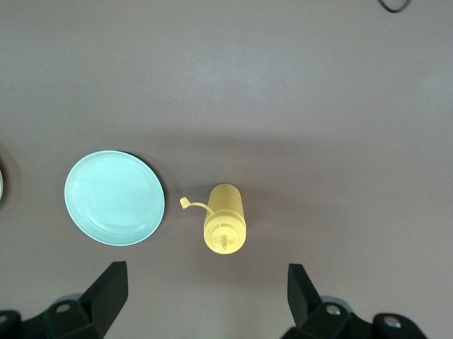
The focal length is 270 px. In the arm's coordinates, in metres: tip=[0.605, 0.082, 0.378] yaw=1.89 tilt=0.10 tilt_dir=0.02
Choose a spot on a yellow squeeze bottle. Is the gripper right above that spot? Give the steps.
Yellow squeeze bottle: pixel (225, 227)
Going straight down, the gripper lands at: (226, 160)
Gap right in the image ≈ 0.001 m
Gap up in the image ≈ -0.067 m
Image right, in the arm's axes = (cos(yaw), sin(yaw)) = (cos(1.89), sin(1.89)) = (-0.314, 0.949)
Image up, in the arm's axes = (-sin(yaw), cos(yaw)) = (-0.949, -0.314)
Move = gap right × image right + gap up × image up = 0.001 × (-0.314, 0.949) + (-0.067) × (-0.949, -0.314) = (0.063, 0.022) m
Target = tip + move = (0.605, 0.082) + (0.063, 0.022) = (0.668, 0.104) m
Length of the move = √(0.063² + 0.022²) = 0.067 m
Lined up (within 0.02 m)? 0.067 ≥ 0.02, so no
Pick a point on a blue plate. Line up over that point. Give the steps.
Blue plate: pixel (114, 193)
Going straight down, the gripper lands at: (226, 160)
Gap right in the image ≈ -0.227 m
Gap up in the image ≈ -0.066 m
Image right, in the arm's axes = (cos(yaw), sin(yaw)) = (cos(1.89), sin(1.89)) = (-0.314, 0.949)
Image up, in the arm's axes = (-sin(yaw), cos(yaw)) = (-0.949, -0.314)
Move = gap right × image right + gap up × image up = -0.227 × (-0.314, 0.949) + (-0.066) × (-0.949, -0.314) = (0.134, -0.195) m
Target = tip + move = (0.605, 0.082) + (0.134, -0.195) = (0.739, -0.113) m
Length of the move = √(0.134² + (-0.195)²) = 0.237 m
Already lined up (within 0.02 m)? 0.237 ≥ 0.02, so no
